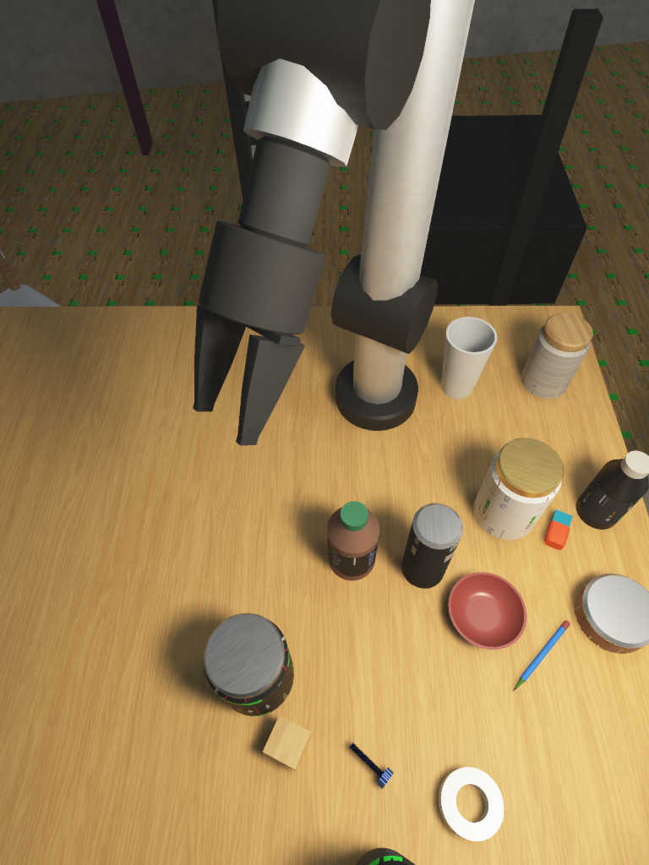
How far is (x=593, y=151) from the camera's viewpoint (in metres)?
2.86

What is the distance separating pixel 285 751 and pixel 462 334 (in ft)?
1.88

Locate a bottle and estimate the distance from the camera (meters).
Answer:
(352, 541), 0.620 meters

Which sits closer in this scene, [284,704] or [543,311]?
[284,704]

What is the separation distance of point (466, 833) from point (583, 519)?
1.277 feet

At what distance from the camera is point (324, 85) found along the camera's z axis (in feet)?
1.09

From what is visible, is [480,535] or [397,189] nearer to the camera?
[397,189]

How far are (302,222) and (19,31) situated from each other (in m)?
3.65

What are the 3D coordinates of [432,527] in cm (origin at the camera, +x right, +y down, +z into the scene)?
(11.3, 10.0, 59.3)

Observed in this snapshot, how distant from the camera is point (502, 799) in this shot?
55.6 centimetres

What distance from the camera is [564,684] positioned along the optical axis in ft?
2.07

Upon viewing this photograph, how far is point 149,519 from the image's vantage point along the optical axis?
75.2 centimetres

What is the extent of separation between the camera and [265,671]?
0.54 m

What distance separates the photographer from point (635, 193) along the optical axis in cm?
266.2

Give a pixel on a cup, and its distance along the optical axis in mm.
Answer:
(464, 362), 773 mm

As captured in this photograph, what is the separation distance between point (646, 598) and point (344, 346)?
54.2 cm

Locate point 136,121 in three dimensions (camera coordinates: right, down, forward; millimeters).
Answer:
(-921, -1526, 2768)

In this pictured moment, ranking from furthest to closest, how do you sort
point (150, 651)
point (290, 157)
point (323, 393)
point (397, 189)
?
point (323, 393) > point (150, 651) > point (397, 189) > point (290, 157)

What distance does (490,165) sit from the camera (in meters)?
2.18
